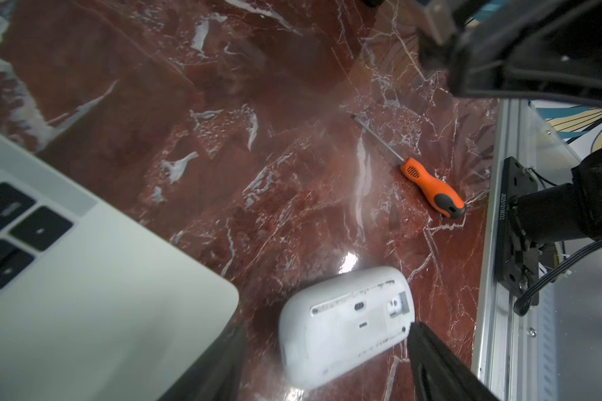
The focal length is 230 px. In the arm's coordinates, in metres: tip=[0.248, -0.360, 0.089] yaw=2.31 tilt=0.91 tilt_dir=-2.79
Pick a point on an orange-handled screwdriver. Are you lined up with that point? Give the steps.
Orange-handled screwdriver: at (442, 197)
Going straight down, the gripper lands at: (288, 318)
Gap right in the picture ~ 0.164 m
Gap up in the picture ~ 0.101 m
Picture right, in the arm's axes = (cos(yaw), sin(yaw)) = (cos(2.31), sin(2.31)) = (-0.674, 0.739)
Picture up, in the arm's axes = (-sin(yaw), cos(yaw)) = (-0.739, -0.674)
Move = gap right * picture right + gap up * picture up = 0.164 * (-0.674, 0.739) + 0.101 * (-0.739, -0.674) = (-0.185, 0.053) m
New position = tip + move = (0.248, -0.360) + (-0.185, 0.053) = (0.063, -0.307) m
Distance to move = sqrt((-0.185)**2 + 0.053**2) = 0.192 m
Lined up (within 0.02 m)? 0.192 >= 0.02, so no
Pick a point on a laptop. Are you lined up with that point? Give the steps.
Laptop: at (114, 310)
Going straight down, the gripper lands at: (288, 318)
Gap right in the picture ~ -0.089 m
Gap up in the picture ~ 0.006 m
Picture right, in the arm's axes = (cos(yaw), sin(yaw)) = (cos(2.31), sin(2.31)) = (-0.674, 0.739)
Picture up, in the arm's axes = (-sin(yaw), cos(yaw)) = (-0.739, -0.674)
Move = gap right * picture right + gap up * picture up = -0.089 * (-0.674, 0.739) + 0.006 * (-0.739, -0.674) = (0.056, -0.070) m
New position = tip + move = (0.248, -0.360) + (0.056, -0.070) = (0.304, -0.430) m
Distance to move = sqrt(0.056**2 + (-0.070)**2) = 0.090 m
Lined up (within 0.02 m)? 0.090 >= 0.02, so no
